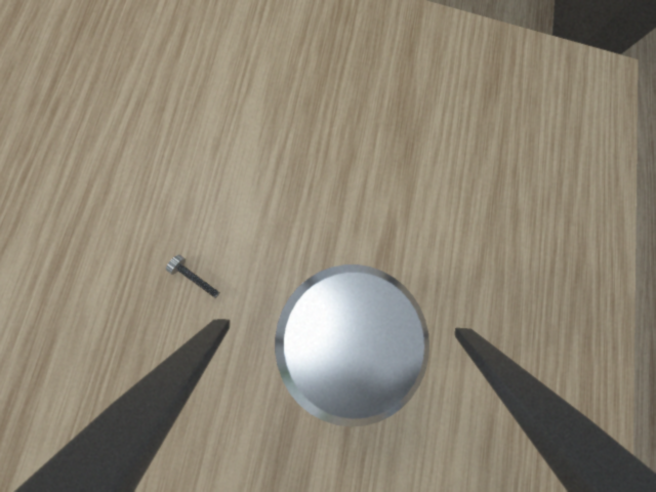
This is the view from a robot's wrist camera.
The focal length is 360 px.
Judge whether the point at (11, 365) lies more than 10 centimetres away from the camera.

Yep

From where the camera stands, is the can seen at (352, 345) or the bolt seen at (190, 275) closer? Tell me briefly.

The can is the nearer one.

Is the point at (162, 449) nearer the camera than the point at (31, 52), or is it the reverse? Tell me briefly.

The point at (162, 449) is closest.

Is the separation between the point at (650, 463) and the camera under 70 centimetres?

Nope

For this image, determine the depth of the point at (169, 265). [centimeters] Tell me briefly.

24.8 centimetres.

From the bolt seen at (190, 275), how far is the can seen at (352, 345)? [centimeters] Tell me briefly.

It's about 15.2 centimetres.

